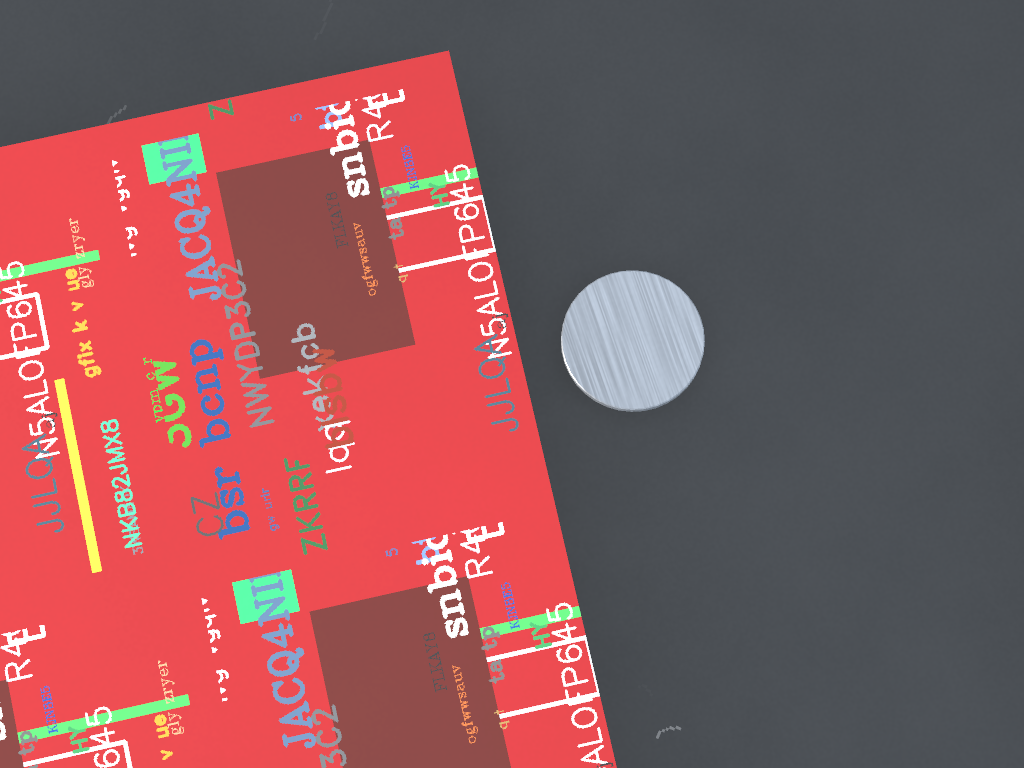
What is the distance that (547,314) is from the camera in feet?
1.696

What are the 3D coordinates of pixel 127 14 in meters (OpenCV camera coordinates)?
(-0.071, -0.068, 0.530)

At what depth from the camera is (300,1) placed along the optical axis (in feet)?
1.739

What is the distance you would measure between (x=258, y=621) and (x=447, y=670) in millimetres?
33

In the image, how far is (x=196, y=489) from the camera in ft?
1.612

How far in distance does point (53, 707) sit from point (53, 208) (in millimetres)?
87

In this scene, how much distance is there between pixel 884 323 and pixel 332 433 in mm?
102

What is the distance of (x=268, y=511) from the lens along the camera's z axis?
49.1 cm

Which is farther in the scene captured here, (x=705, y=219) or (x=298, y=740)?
(x=705, y=219)

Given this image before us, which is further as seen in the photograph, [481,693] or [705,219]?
[705,219]

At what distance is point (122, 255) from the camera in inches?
19.71

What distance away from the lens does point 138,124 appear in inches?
19.92

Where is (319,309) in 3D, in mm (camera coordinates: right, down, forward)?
(-33, -13, 498)

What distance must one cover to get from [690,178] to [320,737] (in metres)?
0.123

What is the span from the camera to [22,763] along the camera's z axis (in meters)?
0.481

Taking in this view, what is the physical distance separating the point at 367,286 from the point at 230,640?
0.066 m

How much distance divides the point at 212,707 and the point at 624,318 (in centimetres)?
10.2

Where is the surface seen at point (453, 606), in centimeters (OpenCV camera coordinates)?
(-1.0, 3.8, 48.7)

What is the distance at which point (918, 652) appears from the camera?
503 mm

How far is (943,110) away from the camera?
525 mm
